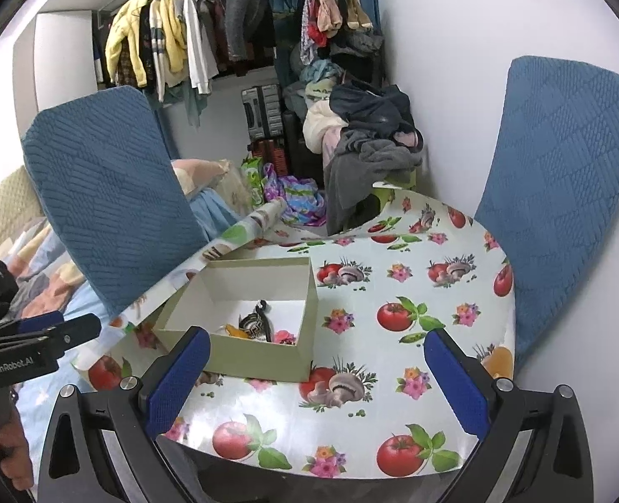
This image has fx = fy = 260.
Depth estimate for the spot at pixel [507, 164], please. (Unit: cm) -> 41.2 cm
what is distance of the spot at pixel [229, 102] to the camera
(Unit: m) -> 2.031 m
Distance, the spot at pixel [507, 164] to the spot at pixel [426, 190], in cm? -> 70.4 cm
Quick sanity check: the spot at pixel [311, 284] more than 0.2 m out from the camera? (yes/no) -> yes
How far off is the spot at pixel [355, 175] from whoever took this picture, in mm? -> 919 mm
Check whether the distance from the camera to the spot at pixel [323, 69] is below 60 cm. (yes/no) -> no
